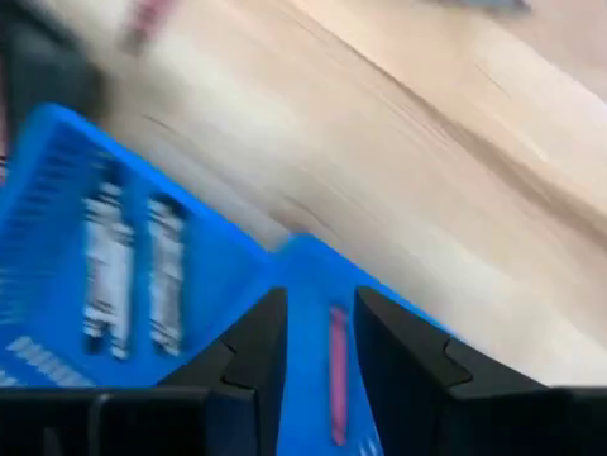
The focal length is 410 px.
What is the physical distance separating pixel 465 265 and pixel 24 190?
0.209 meters

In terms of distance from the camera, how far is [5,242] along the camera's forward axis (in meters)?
0.179

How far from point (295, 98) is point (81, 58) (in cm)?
11.4

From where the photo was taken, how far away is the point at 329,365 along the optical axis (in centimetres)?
22.5

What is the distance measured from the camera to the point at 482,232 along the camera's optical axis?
20.8cm

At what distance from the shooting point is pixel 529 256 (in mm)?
208

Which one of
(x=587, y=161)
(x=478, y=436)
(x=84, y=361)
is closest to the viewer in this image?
(x=478, y=436)

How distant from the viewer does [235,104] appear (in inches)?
8.16

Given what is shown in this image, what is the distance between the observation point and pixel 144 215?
0.217m

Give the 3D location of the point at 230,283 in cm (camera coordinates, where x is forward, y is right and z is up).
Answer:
(22.1, -3.9, -3.0)

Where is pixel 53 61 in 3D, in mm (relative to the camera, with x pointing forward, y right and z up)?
(209, -131, 87)

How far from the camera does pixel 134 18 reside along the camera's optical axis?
20.4 cm

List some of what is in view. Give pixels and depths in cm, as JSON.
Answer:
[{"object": "pinkish-red crayon", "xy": [338, 361], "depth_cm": 22.1}]

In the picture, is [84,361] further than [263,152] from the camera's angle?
Yes

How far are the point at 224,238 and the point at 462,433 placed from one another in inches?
6.87

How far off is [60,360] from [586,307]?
28.5 cm

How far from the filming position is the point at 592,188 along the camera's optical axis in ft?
0.659

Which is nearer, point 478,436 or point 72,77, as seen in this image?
point 478,436
